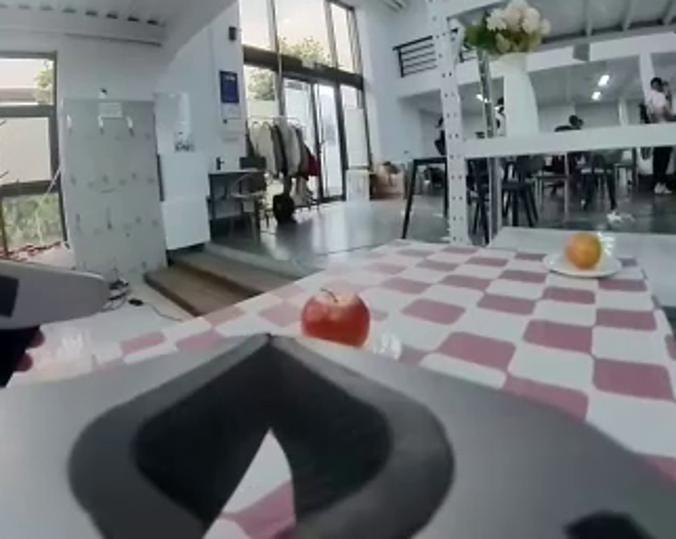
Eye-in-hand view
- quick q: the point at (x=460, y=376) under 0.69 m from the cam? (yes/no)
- Yes
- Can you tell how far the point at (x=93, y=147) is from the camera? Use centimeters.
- I'd say 217.0 cm.
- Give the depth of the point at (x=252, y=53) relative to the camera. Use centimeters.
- 360.8 cm, roughly.
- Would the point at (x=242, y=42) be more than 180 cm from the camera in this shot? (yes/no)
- Yes
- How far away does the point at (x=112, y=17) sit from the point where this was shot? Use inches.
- About 81.3 in from the camera.
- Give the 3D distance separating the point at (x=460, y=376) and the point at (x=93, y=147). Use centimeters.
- Roughly 314.1 cm in a straight line.
